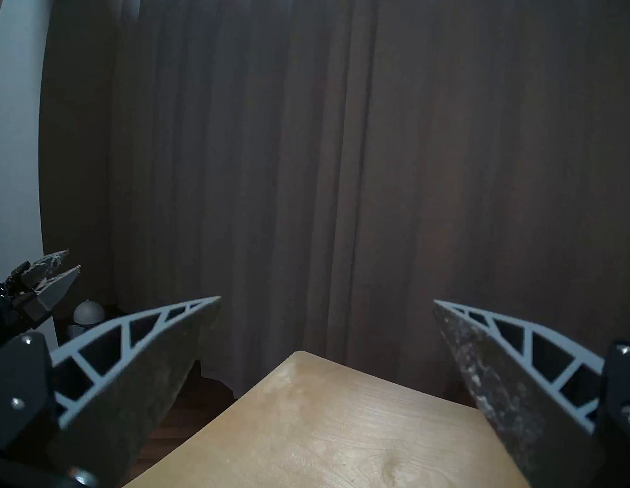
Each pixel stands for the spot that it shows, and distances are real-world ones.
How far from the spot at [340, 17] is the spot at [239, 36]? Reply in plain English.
It's about 0.51 meters.
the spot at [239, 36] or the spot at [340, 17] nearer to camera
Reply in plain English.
The spot at [340, 17] is closer.
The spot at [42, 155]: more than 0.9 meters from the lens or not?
Yes
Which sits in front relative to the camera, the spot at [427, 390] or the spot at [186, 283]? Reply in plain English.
The spot at [427, 390] is closest.
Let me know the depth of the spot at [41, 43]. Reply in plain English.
About 0.90 meters.
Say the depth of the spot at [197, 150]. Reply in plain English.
It's roughly 1.49 meters from the lens.
